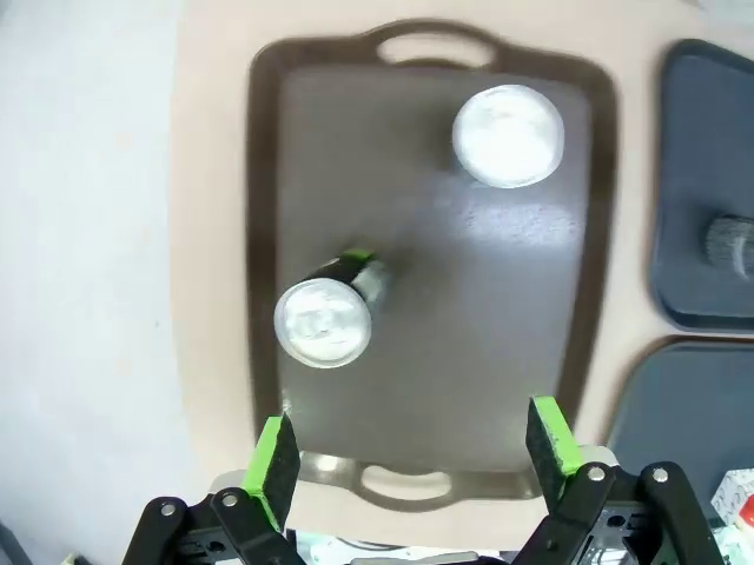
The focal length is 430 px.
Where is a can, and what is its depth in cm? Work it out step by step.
Pixel: (323, 314)
Edges: (311, 273), (363, 350)
Size in the image = sqrt((363 - 311)^2 + (350 - 273)^2) = 93 px
Physical size ≈ 5.1 cm
Depth = focal length * physical size / size in the image = 430 * 5.1 / 93 = 23.6 cm
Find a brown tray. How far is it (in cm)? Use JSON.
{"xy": [485, 324], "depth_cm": 34.3}
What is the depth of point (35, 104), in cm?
33.7
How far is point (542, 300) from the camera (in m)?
0.333
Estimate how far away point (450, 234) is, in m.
0.327
